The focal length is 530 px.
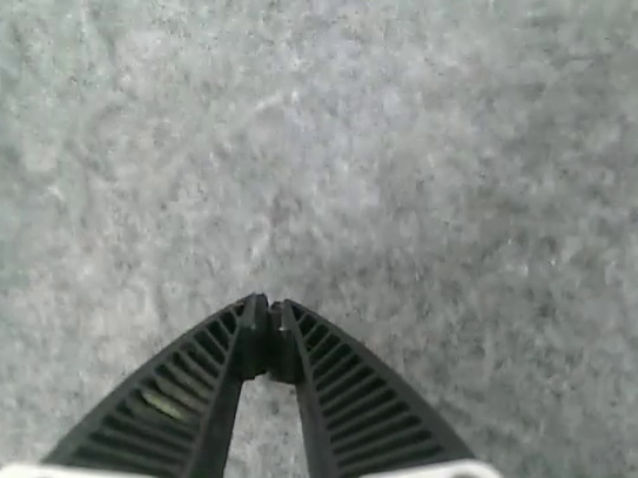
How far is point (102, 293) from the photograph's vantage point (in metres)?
0.156

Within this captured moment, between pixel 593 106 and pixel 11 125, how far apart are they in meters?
0.181

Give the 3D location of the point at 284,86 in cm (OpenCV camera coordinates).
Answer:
(-1.1, -4.8, 16.6)

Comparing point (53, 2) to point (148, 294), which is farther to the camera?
point (53, 2)

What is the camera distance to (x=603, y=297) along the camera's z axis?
14.7cm

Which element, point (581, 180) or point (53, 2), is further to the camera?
point (53, 2)

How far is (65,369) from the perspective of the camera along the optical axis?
152mm

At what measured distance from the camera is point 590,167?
155 millimetres

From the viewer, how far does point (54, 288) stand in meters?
0.157

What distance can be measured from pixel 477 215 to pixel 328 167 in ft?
0.151

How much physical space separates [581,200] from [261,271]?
0.310 ft

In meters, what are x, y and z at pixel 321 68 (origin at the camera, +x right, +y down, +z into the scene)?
(0.001, -0.054, 0.167)

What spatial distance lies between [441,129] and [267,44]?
0.062 meters

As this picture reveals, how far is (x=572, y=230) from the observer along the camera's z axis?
152 millimetres

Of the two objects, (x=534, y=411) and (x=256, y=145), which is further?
(x=256, y=145)

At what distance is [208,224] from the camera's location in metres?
0.158

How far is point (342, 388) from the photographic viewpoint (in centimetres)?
10.1

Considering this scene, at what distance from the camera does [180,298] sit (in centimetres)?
15.4

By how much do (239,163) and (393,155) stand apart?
0.047m

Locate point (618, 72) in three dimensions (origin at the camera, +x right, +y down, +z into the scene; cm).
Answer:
(9.1, -5.1, 16.1)

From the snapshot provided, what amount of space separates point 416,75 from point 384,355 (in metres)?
0.086
